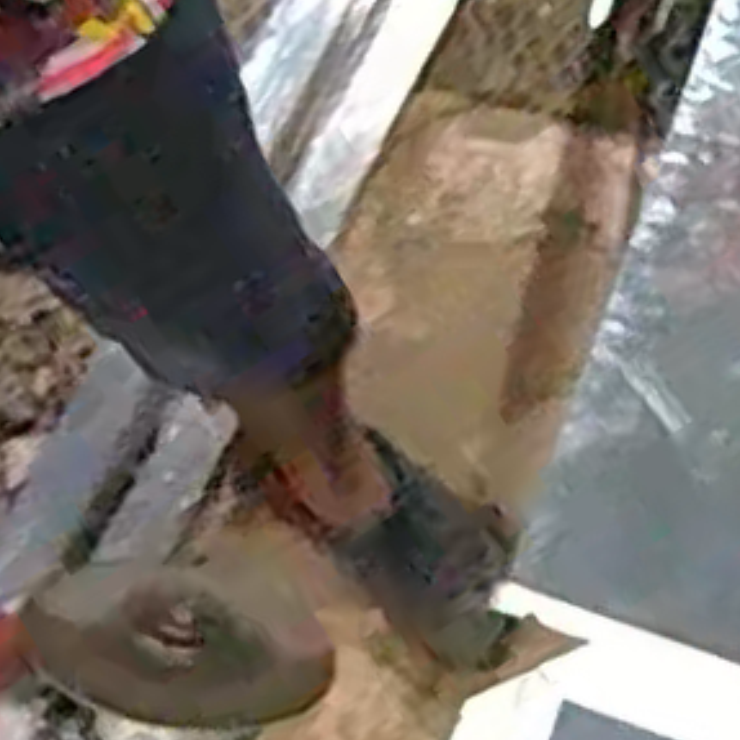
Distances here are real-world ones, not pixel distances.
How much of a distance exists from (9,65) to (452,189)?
798 millimetres

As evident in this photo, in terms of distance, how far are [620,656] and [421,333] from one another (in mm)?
918

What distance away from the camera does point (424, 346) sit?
4.386ft

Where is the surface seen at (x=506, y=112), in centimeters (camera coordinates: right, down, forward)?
(12.5, -23.6, 140.0)

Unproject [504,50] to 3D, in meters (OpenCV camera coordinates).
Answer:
(0.132, -0.314, 1.501)

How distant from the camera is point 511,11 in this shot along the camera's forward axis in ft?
4.924

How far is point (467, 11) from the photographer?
1.485 meters

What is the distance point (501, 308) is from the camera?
4.379 feet

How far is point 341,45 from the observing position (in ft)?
4.838

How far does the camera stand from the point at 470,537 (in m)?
1.201

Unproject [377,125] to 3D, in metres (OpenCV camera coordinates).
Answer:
(0.007, -0.226, 1.412)

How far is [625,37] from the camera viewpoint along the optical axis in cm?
149.1

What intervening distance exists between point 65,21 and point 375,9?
3.035 feet

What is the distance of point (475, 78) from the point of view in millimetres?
1449

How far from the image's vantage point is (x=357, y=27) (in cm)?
148.2
